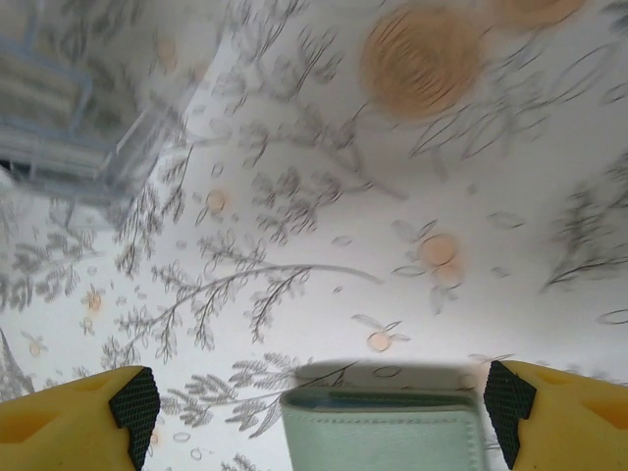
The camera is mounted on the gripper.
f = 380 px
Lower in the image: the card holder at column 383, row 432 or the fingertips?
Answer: the card holder at column 383, row 432
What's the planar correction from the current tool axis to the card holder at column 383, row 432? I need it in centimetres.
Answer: right: 2.4; down: 5.7
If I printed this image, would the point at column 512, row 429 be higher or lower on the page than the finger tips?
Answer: lower
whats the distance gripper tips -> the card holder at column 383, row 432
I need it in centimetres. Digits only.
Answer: 6.8
